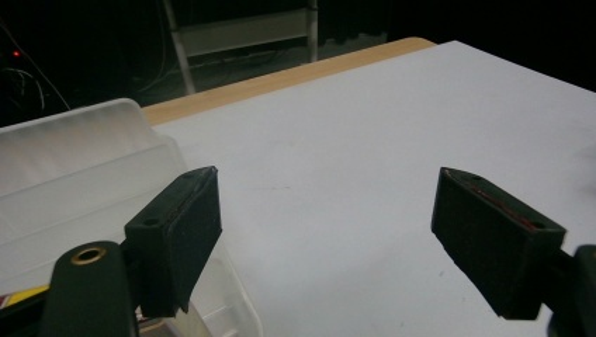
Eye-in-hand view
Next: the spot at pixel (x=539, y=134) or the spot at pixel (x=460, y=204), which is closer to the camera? spot at pixel (x=460, y=204)
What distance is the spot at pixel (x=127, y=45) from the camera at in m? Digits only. 1.45
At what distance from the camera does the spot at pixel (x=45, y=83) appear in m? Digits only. 1.31
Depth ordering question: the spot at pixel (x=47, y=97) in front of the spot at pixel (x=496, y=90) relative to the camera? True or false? false
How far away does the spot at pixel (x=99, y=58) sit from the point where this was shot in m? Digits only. 1.26
